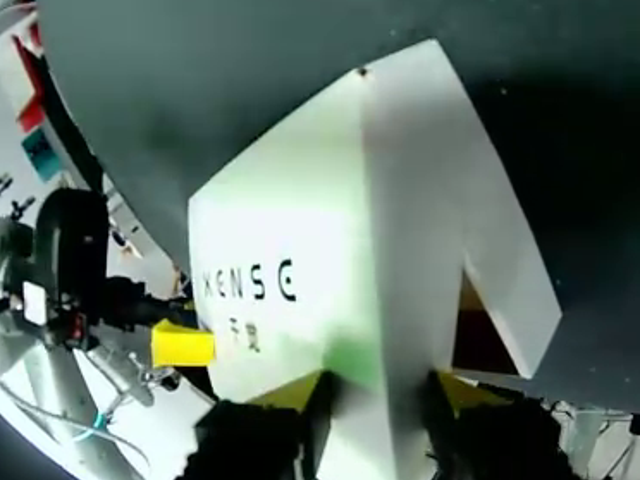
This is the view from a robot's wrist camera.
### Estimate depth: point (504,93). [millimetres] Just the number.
102

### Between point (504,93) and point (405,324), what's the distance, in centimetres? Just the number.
8.4

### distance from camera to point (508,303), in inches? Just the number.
5.0

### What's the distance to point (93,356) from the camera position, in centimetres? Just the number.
131.8

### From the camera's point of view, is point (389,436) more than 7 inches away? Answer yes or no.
No

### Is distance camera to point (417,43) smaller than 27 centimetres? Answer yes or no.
Yes

